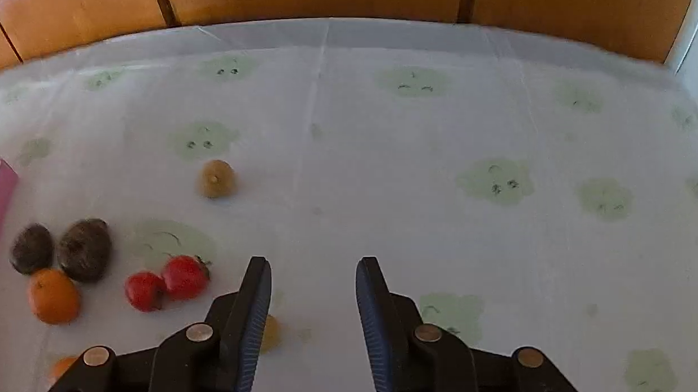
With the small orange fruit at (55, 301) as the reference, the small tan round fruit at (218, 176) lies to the right in the picture.
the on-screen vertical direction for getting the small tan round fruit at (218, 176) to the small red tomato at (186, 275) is down
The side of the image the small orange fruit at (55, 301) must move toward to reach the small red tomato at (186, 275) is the right.
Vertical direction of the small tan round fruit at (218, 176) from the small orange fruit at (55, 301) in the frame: up
